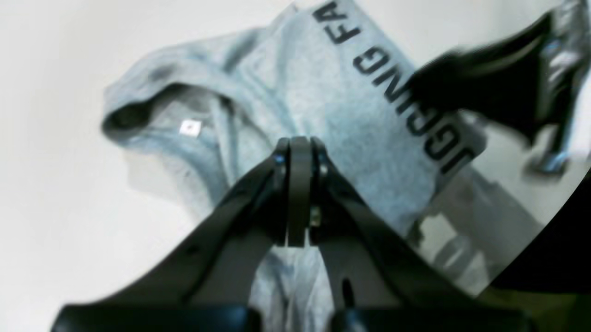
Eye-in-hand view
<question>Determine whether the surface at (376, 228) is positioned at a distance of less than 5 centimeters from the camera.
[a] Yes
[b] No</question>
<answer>b</answer>
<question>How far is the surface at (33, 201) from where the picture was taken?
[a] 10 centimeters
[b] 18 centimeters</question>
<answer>b</answer>
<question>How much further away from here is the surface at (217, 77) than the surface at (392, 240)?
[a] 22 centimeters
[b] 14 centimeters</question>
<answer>b</answer>
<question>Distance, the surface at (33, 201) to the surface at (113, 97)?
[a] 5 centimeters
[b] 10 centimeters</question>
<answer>b</answer>
